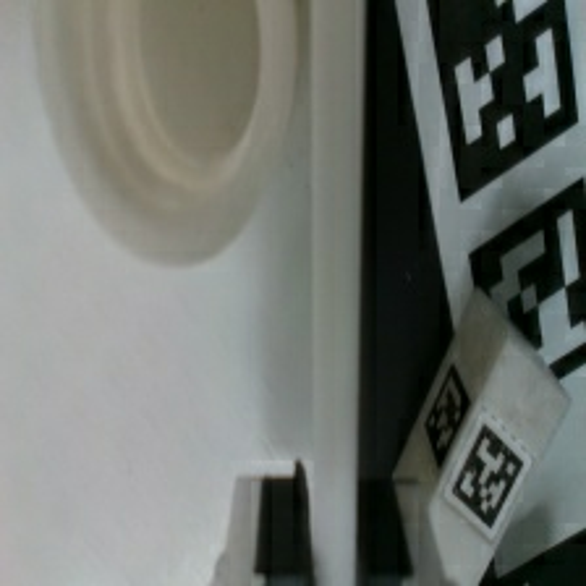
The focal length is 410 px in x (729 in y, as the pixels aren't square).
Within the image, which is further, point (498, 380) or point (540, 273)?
point (540, 273)

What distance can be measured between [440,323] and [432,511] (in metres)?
0.046

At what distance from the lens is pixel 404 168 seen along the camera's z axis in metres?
0.170

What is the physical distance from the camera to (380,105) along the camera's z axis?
0.165 m

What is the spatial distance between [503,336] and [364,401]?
6.0 cm

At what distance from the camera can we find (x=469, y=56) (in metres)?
0.161

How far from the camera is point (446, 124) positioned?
0.166 m

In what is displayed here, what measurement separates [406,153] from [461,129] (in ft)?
0.073

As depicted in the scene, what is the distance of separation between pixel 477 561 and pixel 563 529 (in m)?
0.067

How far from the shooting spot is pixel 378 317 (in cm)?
18.1

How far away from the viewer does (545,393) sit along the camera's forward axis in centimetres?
15.5

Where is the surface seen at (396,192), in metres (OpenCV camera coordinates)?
(0.041, -0.022, 0.171)

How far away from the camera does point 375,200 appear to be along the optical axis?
0.564ft

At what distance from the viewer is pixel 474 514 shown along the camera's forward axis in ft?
0.541

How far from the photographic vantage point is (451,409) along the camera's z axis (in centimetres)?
17.0

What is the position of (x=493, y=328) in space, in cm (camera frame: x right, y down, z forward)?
(7.6, 0.9, 16.1)

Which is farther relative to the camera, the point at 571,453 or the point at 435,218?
the point at 571,453

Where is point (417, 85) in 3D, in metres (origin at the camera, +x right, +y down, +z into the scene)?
(0.047, -0.045, 0.163)

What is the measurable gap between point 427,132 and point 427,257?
3.0 cm
